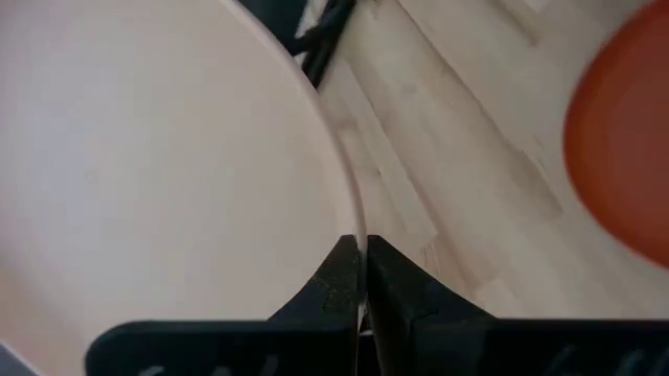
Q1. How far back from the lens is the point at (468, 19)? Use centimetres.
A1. 39.0cm.

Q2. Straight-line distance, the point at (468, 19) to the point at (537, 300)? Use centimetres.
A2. 31.1cm.

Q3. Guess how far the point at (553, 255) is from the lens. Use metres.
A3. 0.307m.

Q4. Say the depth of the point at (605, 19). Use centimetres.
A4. 27.4cm.

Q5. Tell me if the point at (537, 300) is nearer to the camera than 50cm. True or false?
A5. True.

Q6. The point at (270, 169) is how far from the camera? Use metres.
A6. 0.121m.

